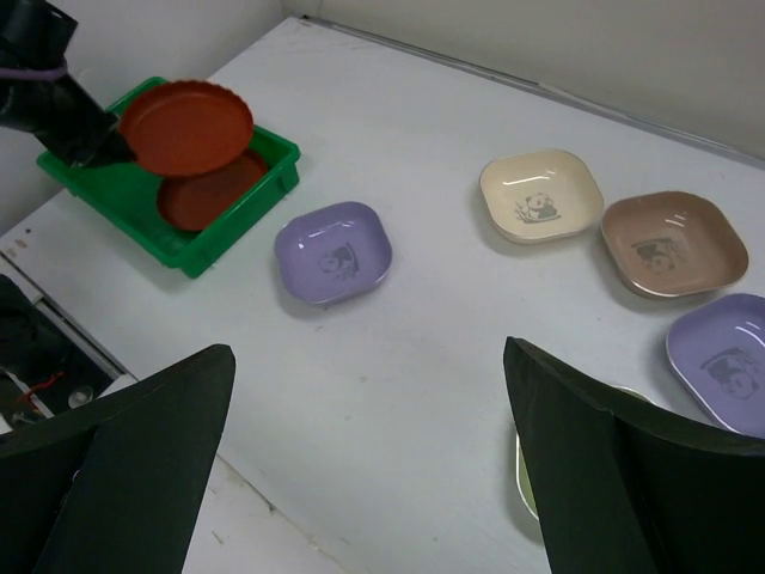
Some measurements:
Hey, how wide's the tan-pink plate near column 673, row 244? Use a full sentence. From the image, the width of the tan-pink plate near column 673, row 244 is estimated at 0.141 m.
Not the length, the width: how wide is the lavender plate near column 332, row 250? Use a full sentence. The span of the lavender plate near column 332, row 250 from edge to edge is 0.144 m.
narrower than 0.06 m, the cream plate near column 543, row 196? No.
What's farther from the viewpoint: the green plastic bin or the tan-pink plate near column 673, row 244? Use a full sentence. Between the tan-pink plate near column 673, row 244 and the green plastic bin, the one that lies farther from the camera is the green plastic bin.
